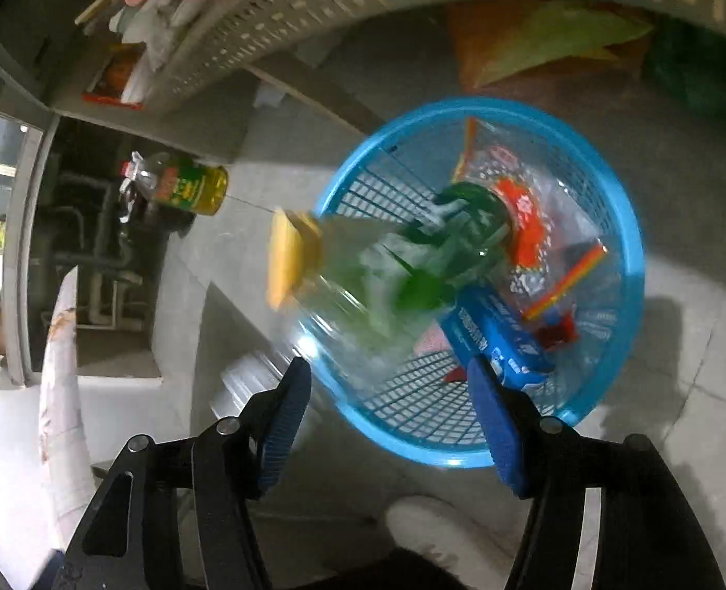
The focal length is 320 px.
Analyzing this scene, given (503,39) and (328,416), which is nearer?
(503,39)

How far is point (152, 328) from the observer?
1433mm

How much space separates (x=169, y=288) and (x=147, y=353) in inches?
15.54

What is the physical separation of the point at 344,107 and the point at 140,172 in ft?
2.423

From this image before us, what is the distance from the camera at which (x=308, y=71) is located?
371 mm

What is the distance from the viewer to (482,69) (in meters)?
0.326

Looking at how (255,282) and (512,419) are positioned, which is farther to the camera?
(255,282)

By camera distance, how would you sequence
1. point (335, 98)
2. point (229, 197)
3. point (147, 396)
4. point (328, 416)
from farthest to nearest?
point (147, 396)
point (229, 197)
point (328, 416)
point (335, 98)

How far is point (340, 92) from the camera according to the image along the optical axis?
0.428 meters

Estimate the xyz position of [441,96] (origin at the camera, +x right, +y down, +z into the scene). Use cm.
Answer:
(13.2, -34.5, 46.5)

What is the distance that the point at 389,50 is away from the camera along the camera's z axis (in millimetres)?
544

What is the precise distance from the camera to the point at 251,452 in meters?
0.070

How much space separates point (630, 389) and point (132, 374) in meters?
1.620

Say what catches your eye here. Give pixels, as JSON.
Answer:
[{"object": "yellow carton", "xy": [293, 256]}, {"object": "green bottle", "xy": [433, 266]}, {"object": "blue basket", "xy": [625, 318]}]

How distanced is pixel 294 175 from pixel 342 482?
68.1 cm

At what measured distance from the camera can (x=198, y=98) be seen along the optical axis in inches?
29.69

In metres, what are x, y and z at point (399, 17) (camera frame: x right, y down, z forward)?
(0.071, -0.645, 0.530)

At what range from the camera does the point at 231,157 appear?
36.57 inches
